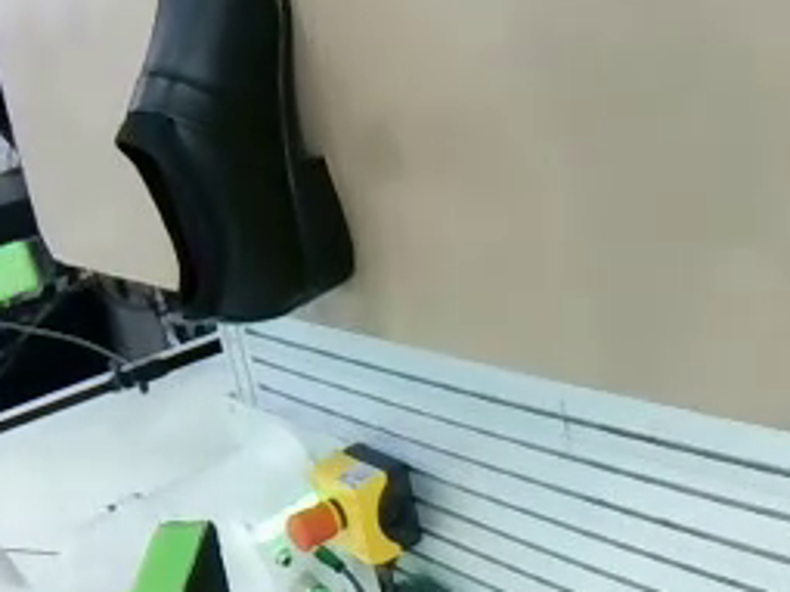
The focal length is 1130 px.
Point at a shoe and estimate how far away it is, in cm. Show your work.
Location: (249, 209)
Opposite edges: (130, 102), (289, 62)
Size in pixels = √((289 − 130)² + (102 − 62)²) = 164 px
True size ≈ 9.0 cm
Distance from the camera = focal length × true size ÷ size in pixels = 1130 × 9.0 ÷ 164 = 62.0 cm
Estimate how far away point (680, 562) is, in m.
0.71
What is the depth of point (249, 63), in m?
0.59
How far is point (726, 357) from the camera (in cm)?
44.1
